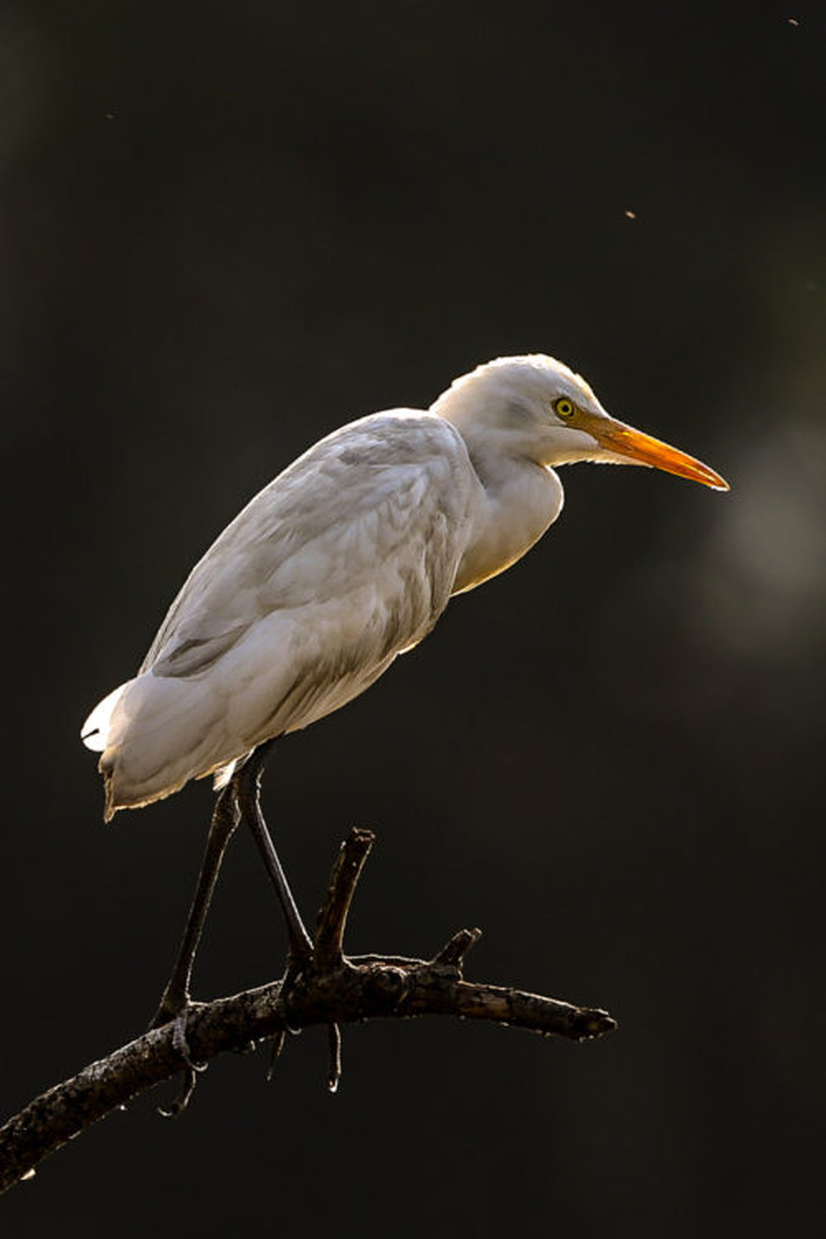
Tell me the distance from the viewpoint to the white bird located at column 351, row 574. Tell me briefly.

Measured from the camera, the white bird located at column 351, row 574 is 1.021 metres away.

